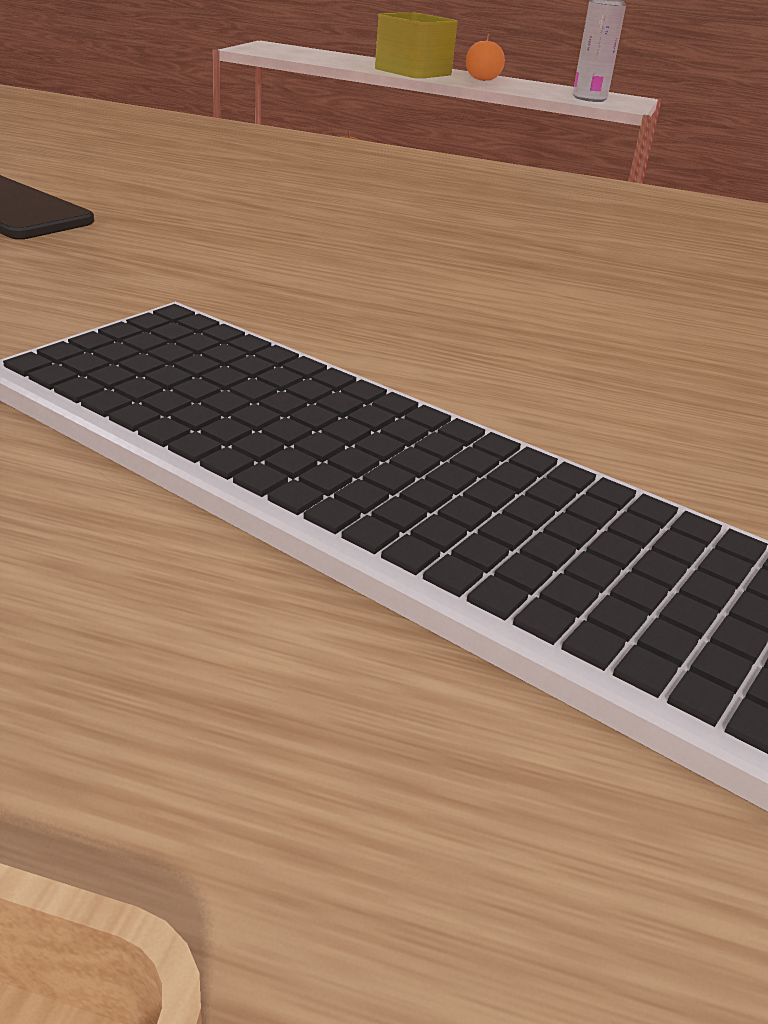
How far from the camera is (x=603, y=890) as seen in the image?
0.855 feet

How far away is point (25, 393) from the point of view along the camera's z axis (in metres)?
0.44

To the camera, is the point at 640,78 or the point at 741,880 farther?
the point at 640,78

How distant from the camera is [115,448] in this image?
1.362ft

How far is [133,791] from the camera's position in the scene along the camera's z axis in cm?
27.5

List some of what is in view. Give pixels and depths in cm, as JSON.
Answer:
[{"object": "keyboard", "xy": [438, 524], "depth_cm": 37.3}]

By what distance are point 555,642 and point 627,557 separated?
0.198ft

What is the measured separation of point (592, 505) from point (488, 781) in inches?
5.73

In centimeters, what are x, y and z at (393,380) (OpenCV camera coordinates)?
(0.5, -7.1, 51.7)

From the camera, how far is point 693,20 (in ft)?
8.95

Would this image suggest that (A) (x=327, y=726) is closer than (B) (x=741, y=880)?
No

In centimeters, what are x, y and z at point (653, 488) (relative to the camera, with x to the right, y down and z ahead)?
(12.6, -1.1, 44.4)

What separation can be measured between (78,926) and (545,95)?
1467mm

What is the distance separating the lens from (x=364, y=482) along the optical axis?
0.39m

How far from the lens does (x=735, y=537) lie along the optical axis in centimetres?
38.3

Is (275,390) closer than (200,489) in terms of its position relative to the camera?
No

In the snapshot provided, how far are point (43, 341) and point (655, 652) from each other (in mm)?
369

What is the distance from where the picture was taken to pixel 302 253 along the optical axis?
0.68 m
